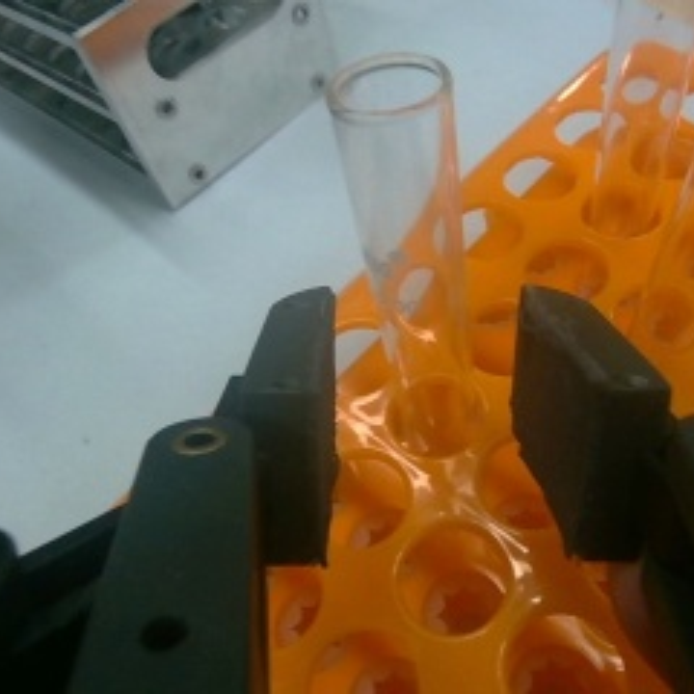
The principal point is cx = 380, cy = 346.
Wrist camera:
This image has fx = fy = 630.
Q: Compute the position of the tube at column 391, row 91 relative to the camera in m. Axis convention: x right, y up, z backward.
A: (0.001, 0.031, -0.077)
